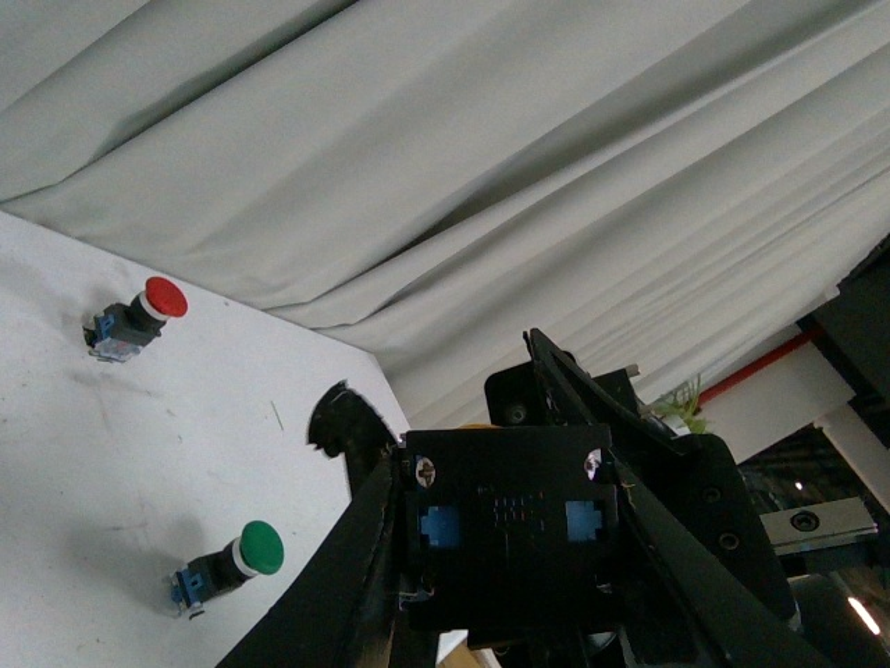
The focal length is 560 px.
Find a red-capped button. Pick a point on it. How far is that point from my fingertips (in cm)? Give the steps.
Where the fingertips would meet: pixel (494, 458), depth: about 10.2 cm
Red-capped button: pixel (164, 298), depth: about 44.3 cm
Ahead = object depth - fingertip depth = 44.3 - 10.2 = 34.1 cm
Right of the fingertips: about -23.4 cm
Down from the fingertips: about -5.6 cm
Distance = sqrt(ahead^2 + right^2 + down^2) = sqrt(34.1^2 + (-23.4)^2 + (-5.6)^2) = 41.7 cm
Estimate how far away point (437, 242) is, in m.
0.733
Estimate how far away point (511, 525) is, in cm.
8.4
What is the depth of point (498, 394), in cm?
22.9
